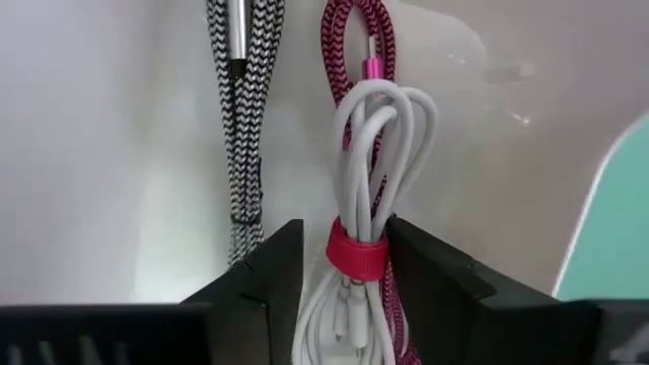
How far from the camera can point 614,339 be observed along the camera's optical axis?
36 mm

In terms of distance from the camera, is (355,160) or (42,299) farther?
(42,299)

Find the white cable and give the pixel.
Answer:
[369, 152]

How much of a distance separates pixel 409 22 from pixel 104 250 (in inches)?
5.74

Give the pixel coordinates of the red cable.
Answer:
[336,43]

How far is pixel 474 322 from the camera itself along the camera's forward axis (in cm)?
6.1

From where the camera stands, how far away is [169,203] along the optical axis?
12.7 centimetres

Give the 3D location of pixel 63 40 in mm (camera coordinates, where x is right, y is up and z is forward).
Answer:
(-91, 49, 115)

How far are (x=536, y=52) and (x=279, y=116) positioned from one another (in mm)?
102

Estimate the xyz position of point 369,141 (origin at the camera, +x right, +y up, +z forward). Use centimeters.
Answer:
(1.4, 1.1, 9.4)

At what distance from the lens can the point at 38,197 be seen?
12.4 cm

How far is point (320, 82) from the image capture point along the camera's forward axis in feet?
0.401

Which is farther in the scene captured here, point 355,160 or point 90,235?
point 90,235

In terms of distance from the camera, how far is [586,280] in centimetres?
15.0

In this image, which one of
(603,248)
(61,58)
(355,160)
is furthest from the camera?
(603,248)

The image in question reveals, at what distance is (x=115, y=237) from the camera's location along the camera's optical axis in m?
0.129

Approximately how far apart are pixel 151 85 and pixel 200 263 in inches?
2.75

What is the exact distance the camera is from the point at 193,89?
0.391ft

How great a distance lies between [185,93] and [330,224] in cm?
7.3
